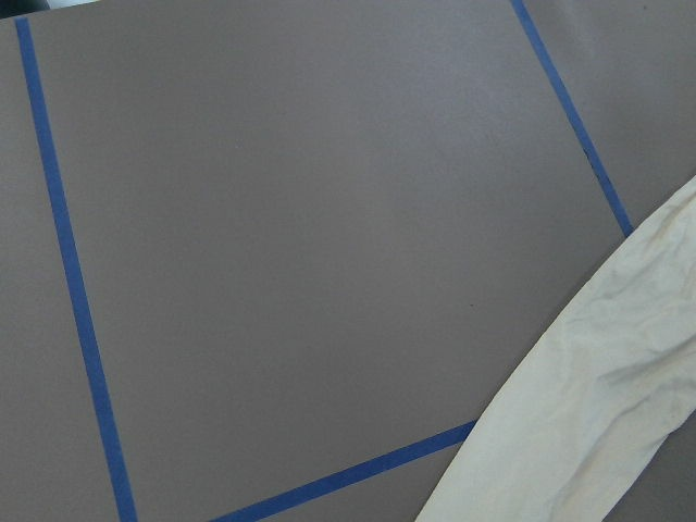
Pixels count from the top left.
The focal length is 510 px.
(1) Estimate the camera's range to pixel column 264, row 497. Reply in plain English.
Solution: Pixel column 264, row 497 sits about 0.317 meters away.
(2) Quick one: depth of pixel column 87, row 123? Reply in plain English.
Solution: About 0.368 meters from the camera.
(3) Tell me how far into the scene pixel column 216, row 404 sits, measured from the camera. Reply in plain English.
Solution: Estimated at 0.329 meters.
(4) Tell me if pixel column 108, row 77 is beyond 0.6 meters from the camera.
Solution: Nope.
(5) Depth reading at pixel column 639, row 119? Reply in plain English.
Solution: Roughly 0.425 meters from the viewpoint.
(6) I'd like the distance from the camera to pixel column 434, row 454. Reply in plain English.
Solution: Approximately 0.335 meters.
